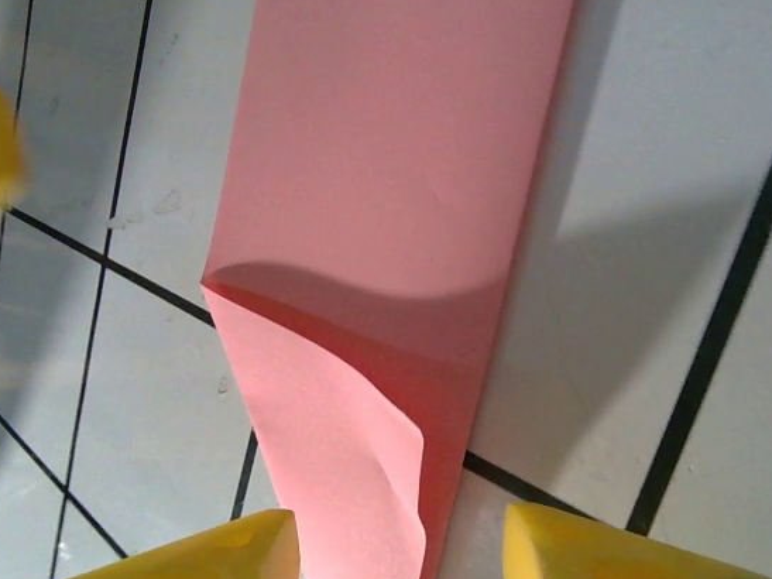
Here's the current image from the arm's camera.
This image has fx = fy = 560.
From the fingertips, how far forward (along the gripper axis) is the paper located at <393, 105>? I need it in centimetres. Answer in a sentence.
For the fingertips to be even with the paper located at <393, 105>, the arm must advance 7.5 cm.
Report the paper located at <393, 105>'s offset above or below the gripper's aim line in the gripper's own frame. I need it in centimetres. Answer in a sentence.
The gripper's vertical error to the paper located at <393, 105>, expressed in its own frame, is 6.1 cm up.
